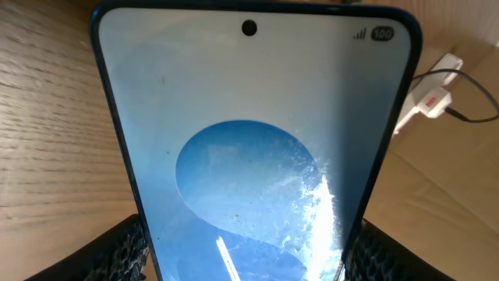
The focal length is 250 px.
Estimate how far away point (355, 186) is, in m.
0.075
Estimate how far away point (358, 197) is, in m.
0.076
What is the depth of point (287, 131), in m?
0.068
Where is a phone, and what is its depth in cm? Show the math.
Pixel: (255, 88)
Edge pixels: (118, 140), (387, 143)
Size in the image = √((387 − 118)² + (143 − 140)²) = 269 px
True size ≈ 7.4 cm
Distance = focal length × true size ÷ size in the image = 250 × 7.4 ÷ 269 = 6.9 cm
